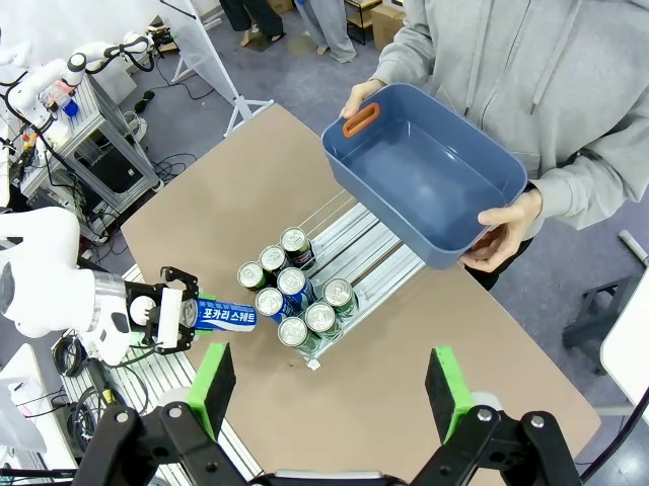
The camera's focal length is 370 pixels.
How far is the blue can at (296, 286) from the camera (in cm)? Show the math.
True size ~ 4.9 cm
Edges: (286, 296), (307, 278)
Size in pixels = sqrt((307 - 286)**2 + (296 - 278)**2) = 28 px
Distance from the camera = focal length * true size / size in pixels = 370 * 4.9 / 28 = 64.8 cm
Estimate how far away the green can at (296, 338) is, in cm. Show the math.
True size ~ 4.4 cm
Edges: (289, 346), (307, 328)
Size in pixels = sqrt((307 - 289)**2 + (346 - 328)**2) = 25 px
Distance from the camera = focal length * true size / size in pixels = 370 * 4.4 / 25 = 65.1 cm
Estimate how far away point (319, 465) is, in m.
0.645
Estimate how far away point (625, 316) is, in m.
0.625
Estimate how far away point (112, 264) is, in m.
1.976
